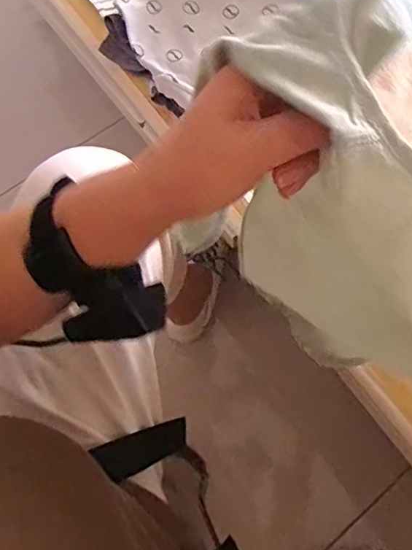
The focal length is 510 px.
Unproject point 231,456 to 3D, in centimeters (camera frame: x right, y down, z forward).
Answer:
(6.4, 42.5, 138.9)

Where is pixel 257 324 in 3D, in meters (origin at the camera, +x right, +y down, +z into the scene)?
(0.127, 0.109, 1.321)

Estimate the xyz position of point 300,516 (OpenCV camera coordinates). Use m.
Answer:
(0.224, 0.542, 1.360)

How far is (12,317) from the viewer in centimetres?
37.1

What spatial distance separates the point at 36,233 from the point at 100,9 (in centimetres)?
40.8

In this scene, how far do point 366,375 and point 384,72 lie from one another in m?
0.301

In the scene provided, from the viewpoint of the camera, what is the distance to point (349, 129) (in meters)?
0.203

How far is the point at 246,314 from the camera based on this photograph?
51.69 inches

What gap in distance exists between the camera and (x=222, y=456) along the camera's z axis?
4.550 feet

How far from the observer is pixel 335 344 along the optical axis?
0.471 meters

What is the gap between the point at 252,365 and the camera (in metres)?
1.354

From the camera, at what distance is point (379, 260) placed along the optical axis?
0.267 m

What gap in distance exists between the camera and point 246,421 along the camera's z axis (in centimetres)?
138.1

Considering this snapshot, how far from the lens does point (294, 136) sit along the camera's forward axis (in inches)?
9.07
